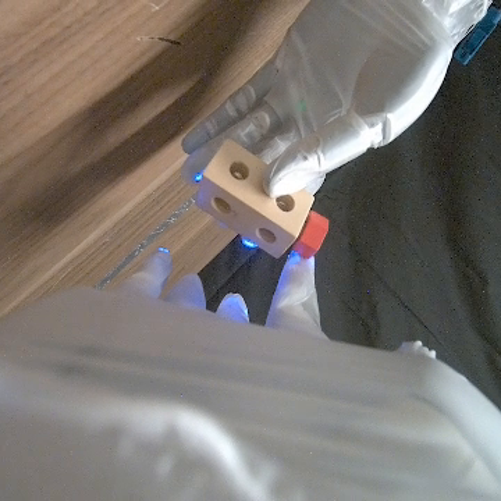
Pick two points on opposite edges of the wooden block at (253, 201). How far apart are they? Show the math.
True size: about 5.6 cm
Edges: (205, 167), (300, 233)
Size in the image = sqrt((300 - 205)^2 + (233 - 167)^2) = 116 px
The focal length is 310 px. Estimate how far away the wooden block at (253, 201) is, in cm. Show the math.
Depth = focal length * true size / size in the image = 310 * 5.6 / 116 = 15.0 cm
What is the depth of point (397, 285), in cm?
66.2
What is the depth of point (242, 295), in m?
0.629
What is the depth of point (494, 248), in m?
0.700
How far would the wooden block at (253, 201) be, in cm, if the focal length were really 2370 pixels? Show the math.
Depth = focal length * true size / size in the image = 2370 * 5.6 / 116 = 114.4 cm
